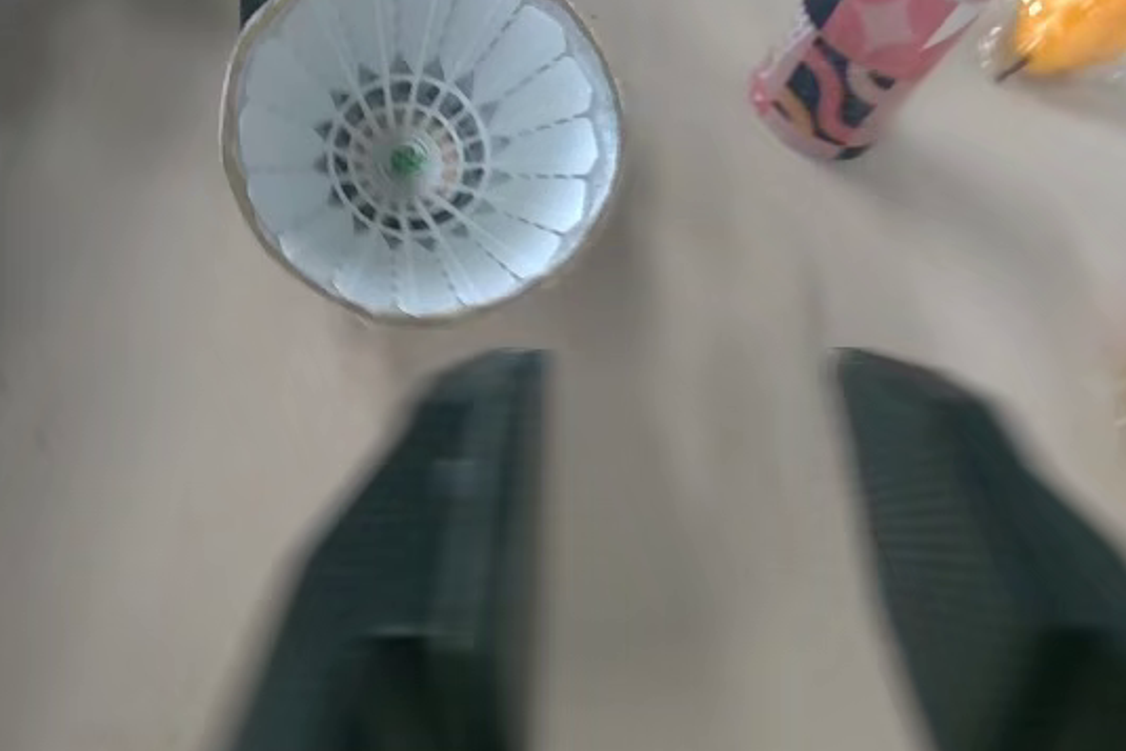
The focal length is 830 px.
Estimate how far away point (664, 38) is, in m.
0.38
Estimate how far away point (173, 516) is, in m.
0.20
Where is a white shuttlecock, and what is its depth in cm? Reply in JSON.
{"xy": [424, 112], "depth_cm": 17.4}
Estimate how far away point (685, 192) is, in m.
0.34
